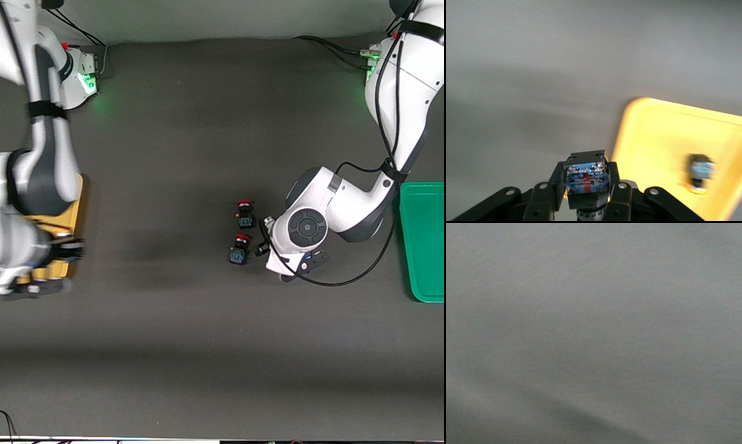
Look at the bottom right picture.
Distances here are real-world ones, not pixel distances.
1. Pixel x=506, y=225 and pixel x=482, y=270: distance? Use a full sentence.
The Euclidean distance from pixel x=506, y=225 to pixel x=482, y=270 measures 1.7 cm.
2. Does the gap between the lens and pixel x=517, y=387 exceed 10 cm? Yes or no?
yes
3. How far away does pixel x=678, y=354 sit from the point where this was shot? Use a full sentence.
Measured from the camera, pixel x=678, y=354 is 14.7 cm away.
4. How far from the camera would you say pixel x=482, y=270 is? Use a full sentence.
The depth of pixel x=482, y=270 is 13.9 cm.
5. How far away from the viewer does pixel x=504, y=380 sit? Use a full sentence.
Along the camera's viewing axis, pixel x=504, y=380 is 15.0 cm out.
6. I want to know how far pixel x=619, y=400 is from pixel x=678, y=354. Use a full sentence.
The actual distance between pixel x=619, y=400 and pixel x=678, y=354 is close to 2.7 cm.
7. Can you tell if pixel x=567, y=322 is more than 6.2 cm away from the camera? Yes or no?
yes
